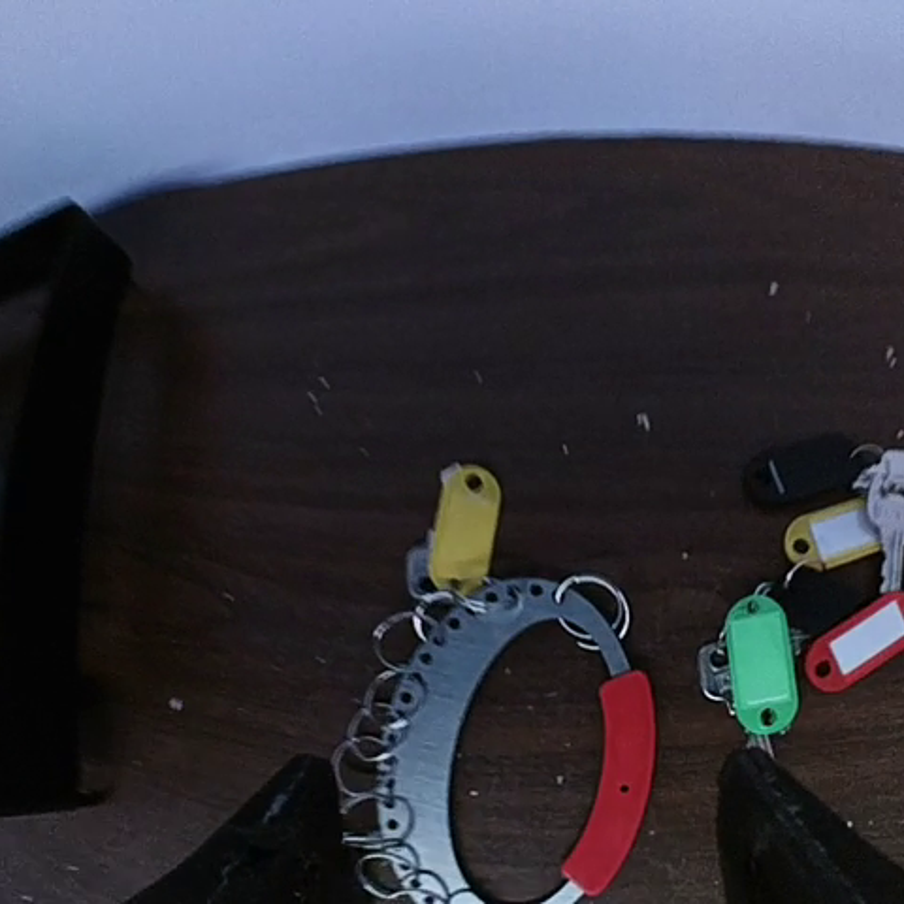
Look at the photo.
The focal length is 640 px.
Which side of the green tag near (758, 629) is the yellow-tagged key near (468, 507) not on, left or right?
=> right
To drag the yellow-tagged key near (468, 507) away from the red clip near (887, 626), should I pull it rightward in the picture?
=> no
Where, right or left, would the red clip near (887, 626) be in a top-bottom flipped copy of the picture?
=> right
